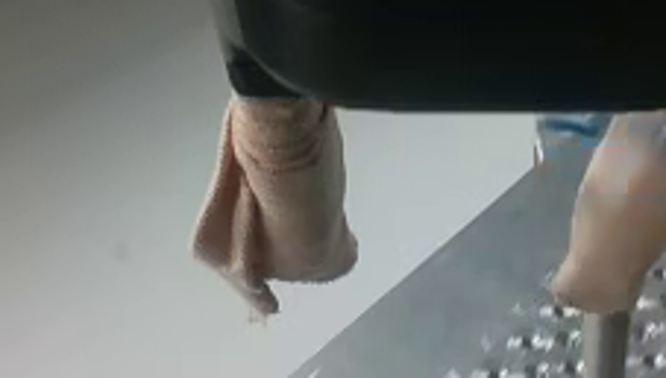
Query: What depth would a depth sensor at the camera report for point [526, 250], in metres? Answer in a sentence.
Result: It's roughly 0.37 m from the lens.
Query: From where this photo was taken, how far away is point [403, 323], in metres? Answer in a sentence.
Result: Its depth is about 0.35 m.
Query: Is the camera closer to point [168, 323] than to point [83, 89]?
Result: yes
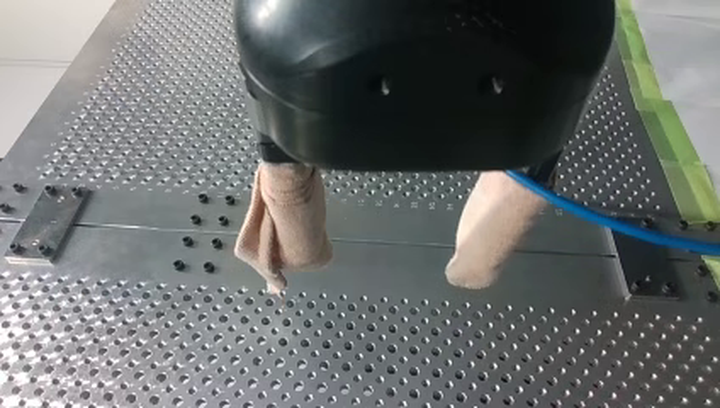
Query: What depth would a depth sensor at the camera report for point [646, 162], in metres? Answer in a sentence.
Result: It's roughly 0.62 m from the lens.
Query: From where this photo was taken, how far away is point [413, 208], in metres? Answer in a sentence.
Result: Its depth is about 0.58 m.
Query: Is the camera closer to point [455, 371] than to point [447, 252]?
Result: yes
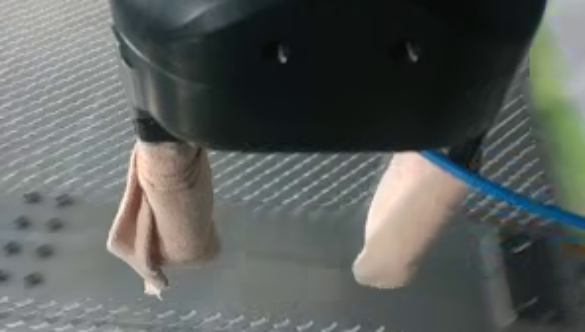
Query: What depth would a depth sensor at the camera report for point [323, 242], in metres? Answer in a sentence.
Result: It's roughly 0.57 m from the lens.
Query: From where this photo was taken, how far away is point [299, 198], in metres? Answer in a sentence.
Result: Its depth is about 0.60 m.
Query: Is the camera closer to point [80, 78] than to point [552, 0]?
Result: yes
